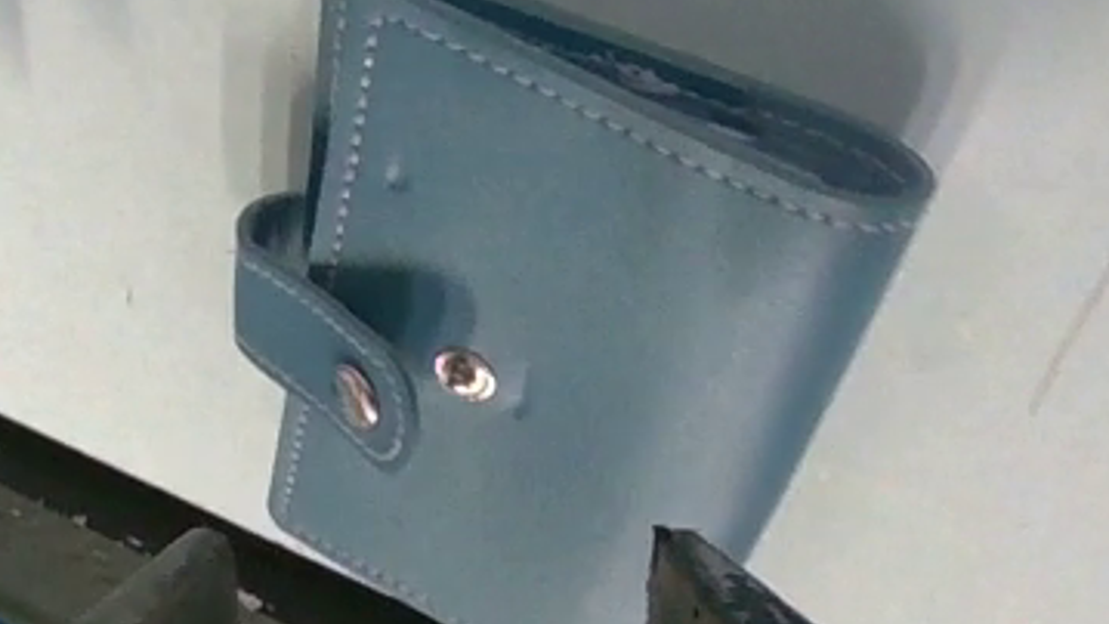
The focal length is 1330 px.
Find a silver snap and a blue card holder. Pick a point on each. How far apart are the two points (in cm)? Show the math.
Silver snap: at (468, 378), depth ≈ 18.4 cm
Blue card holder: at (566, 273), depth ≈ 16.6 cm
Difference in the image plane ≈ 1.7 cm
Depth difference = 18.4 - 16.6 = 1.8 cm
Distance = √(difference in the image plane² + depth difference²) = √(1.7² + 1.8²) = 2.5 cm
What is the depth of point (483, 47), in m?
0.155
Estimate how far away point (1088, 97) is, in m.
0.142
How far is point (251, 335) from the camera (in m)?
0.200
